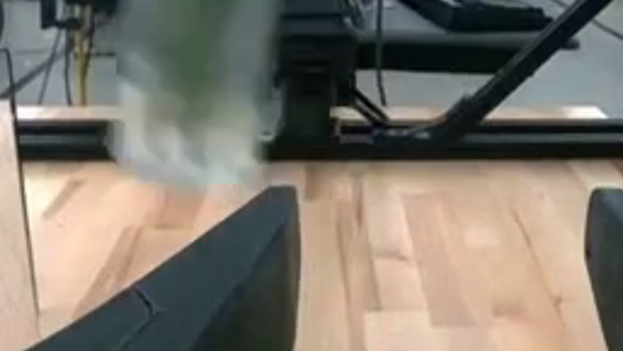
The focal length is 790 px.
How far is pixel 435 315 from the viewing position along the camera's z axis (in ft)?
1.678

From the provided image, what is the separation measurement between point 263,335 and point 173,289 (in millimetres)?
14

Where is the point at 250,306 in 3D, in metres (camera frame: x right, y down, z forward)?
(-0.006, 0.013, 0.080)

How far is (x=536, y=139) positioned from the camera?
75.9 cm

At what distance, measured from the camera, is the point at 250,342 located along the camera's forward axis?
0.267 feet

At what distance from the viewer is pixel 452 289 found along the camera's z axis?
54.0 cm

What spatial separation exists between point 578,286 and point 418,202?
0.165 meters

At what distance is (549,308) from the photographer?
0.517 m

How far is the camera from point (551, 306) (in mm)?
520

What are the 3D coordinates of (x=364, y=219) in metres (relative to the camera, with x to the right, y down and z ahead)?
(0.044, 0.034, 0.638)

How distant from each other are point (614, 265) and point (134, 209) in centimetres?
60.1

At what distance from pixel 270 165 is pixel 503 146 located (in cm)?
22.6

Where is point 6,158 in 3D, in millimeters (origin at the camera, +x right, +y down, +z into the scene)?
(-140, -9, 376)

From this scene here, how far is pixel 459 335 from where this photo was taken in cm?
49.4

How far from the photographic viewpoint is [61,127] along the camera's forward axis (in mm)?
825

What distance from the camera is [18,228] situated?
1.034 ft

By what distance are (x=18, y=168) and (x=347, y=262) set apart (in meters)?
0.271
